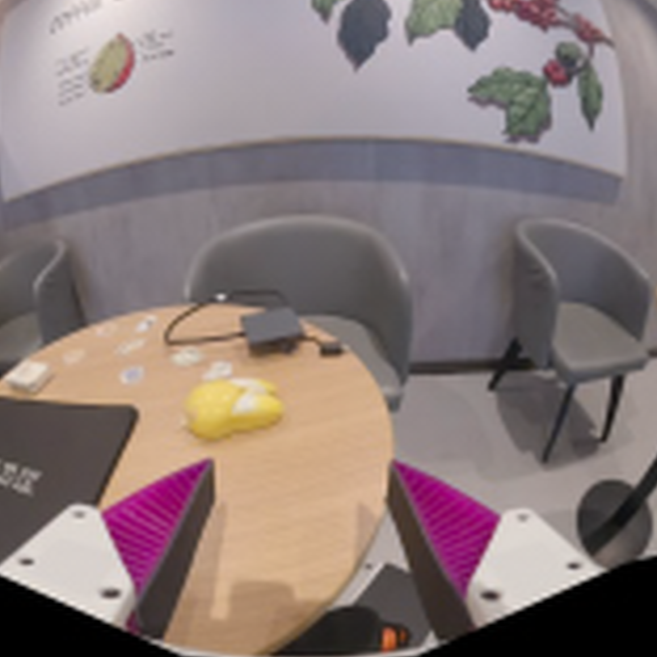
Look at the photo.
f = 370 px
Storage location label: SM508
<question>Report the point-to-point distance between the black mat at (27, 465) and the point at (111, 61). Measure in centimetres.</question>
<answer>The distance is about 149.1cm.</answer>
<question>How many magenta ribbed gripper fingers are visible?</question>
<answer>Two gripper fingers.</answer>
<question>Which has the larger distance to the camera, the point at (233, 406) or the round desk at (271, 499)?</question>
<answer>Probably the point at (233, 406).</answer>
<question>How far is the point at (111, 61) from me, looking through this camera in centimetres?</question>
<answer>That's 95.3cm.</answer>
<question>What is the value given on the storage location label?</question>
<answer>SM508</answer>
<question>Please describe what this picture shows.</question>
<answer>The picture shows a gripper facing a round wooden table that holds a yellow object, a dark device with a cable, several small stickers or cut-outs and a flat black item, with grey seating and a wall decorated with plant illustrations behind it.</answer>
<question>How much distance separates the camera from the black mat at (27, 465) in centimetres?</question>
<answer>The black mat at (27, 465) sits about 25.7cm away.</answer>
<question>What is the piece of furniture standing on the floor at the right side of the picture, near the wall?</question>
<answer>It is a grey chair with dark legs.</answer>
